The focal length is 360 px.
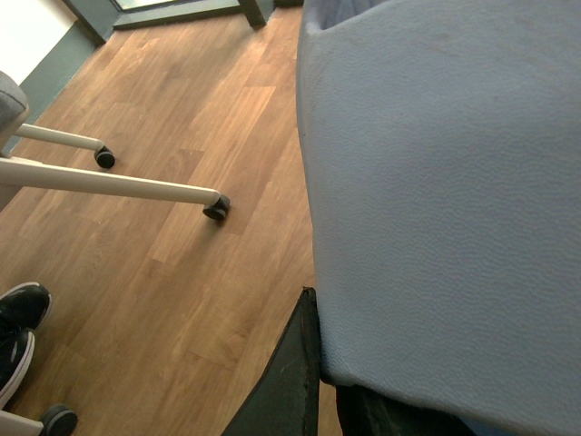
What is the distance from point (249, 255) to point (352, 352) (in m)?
0.636

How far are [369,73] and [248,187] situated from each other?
729 mm

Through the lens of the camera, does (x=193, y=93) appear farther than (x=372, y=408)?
Yes

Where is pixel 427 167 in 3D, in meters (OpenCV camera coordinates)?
(0.023, -0.009, 0.061)

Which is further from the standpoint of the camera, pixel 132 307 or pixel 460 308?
pixel 132 307

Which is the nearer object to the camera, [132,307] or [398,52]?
[398,52]

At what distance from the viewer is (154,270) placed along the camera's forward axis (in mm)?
777

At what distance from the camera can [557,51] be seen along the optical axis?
0.061 m

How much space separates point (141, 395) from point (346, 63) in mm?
722

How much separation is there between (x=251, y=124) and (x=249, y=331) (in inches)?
19.94

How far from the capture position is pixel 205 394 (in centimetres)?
59.8

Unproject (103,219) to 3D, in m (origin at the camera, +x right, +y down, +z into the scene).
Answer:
(-0.487, -0.009, 0.936)

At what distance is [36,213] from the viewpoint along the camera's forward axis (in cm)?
107.6

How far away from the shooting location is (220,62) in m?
1.113

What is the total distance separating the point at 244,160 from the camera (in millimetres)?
836

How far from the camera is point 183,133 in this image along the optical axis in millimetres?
986

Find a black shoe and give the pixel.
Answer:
(17, 319)

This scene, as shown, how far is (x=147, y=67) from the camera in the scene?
1289 mm
